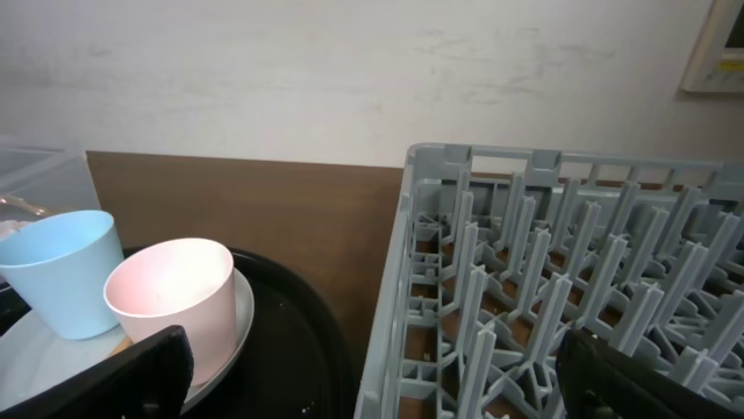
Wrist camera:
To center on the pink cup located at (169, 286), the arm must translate left.
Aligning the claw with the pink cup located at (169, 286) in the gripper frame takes 148 mm to the left and 95 mm down.
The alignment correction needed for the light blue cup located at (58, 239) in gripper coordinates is 249 mm to the left and 75 mm down.
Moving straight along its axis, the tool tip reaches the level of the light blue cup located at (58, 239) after 188 mm.
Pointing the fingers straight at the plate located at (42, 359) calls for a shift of 251 mm to the left and 152 mm down.
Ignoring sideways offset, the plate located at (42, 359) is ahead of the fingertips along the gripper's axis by 139 mm.
